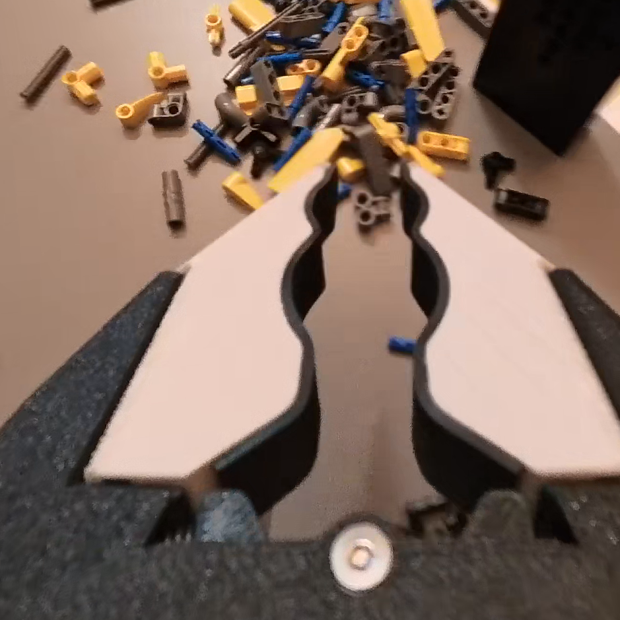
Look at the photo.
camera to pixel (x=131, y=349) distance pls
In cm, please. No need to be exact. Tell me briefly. Pixel (x=131, y=349) is at a depth of 9cm.
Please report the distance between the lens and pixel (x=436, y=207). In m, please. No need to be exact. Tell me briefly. Along the camera's viewing axis, pixel (x=436, y=207) is 0.11m out.
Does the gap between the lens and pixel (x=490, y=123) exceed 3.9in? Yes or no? Yes.
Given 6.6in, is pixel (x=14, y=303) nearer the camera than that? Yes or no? No.
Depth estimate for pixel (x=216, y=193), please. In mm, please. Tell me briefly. In this image, the depth of pixel (x=216, y=193) is roughly 231mm.
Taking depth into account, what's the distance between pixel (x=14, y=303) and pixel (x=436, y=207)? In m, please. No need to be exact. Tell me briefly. Between pixel (x=14, y=303) and pixel (x=436, y=207), the distance is 0.18m.
